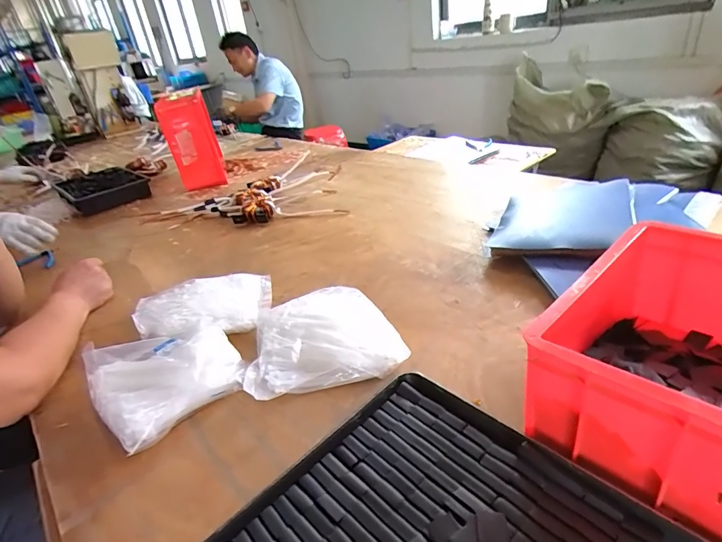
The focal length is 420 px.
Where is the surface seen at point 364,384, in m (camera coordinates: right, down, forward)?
(0.005, 0.150, 0.550)

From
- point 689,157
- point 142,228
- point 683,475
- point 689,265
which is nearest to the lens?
point 683,475

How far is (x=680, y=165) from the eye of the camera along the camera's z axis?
1914 millimetres

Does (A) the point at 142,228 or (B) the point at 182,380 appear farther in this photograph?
(A) the point at 142,228

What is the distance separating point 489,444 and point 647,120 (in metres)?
2.113

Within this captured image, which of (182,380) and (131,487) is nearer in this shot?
(131,487)

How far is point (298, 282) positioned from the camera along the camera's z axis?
80.2 centimetres

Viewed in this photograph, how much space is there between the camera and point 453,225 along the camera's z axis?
929 millimetres

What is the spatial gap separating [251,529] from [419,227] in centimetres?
69.8

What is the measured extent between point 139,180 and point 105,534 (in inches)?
47.82

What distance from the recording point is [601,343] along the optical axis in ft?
1.610

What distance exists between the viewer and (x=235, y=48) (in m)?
2.046

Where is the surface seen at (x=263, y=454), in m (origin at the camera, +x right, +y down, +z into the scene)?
(-0.115, 0.216, 0.489)

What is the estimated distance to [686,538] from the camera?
0.329 metres

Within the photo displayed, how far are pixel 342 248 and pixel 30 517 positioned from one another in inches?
29.14

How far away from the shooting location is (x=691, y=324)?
534 millimetres

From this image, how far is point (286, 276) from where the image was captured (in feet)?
2.734

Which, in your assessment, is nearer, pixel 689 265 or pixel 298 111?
pixel 689 265

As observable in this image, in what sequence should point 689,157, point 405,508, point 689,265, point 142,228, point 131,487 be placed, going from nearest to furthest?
point 405,508 → point 131,487 → point 689,265 → point 142,228 → point 689,157

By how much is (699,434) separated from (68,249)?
4.214ft

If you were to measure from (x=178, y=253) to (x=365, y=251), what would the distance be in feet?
1.547

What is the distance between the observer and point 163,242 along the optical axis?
1.083 m

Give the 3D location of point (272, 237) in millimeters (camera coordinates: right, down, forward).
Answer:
(-214, -80, 1008)
